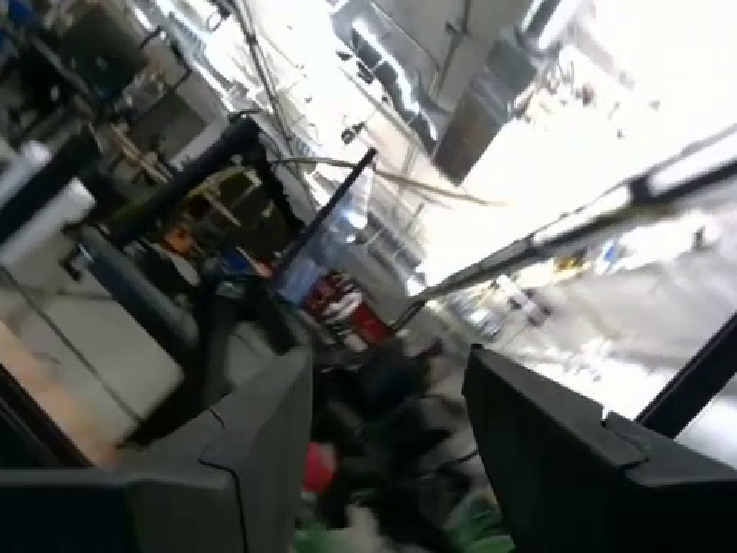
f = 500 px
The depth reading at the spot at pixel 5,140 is 4.3 metres.
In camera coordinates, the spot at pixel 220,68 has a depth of 4.8 metres.
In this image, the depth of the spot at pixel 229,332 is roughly 0.7 metres.
